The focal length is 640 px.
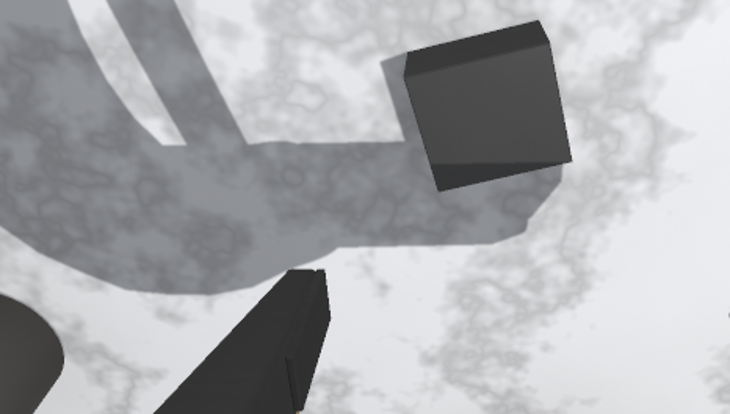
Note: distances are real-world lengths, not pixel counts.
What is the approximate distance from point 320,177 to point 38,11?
9.2 centimetres

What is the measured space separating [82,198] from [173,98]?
0.05 meters

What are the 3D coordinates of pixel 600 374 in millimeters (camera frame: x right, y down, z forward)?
(93, 66, 247)

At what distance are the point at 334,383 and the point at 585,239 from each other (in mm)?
114

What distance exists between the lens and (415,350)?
0.25 metres

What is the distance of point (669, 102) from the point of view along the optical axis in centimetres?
18.6

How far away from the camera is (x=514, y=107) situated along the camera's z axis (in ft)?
0.56

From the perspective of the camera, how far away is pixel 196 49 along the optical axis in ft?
0.64

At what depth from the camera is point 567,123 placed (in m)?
0.19

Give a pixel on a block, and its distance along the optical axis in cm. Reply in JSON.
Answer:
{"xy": [487, 105], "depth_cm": 17.0}

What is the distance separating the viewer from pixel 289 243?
22.9 cm

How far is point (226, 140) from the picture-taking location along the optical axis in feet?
0.69

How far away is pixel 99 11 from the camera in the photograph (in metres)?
0.19

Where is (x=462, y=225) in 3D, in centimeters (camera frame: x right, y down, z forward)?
(3.4, 0.6, 21.8)
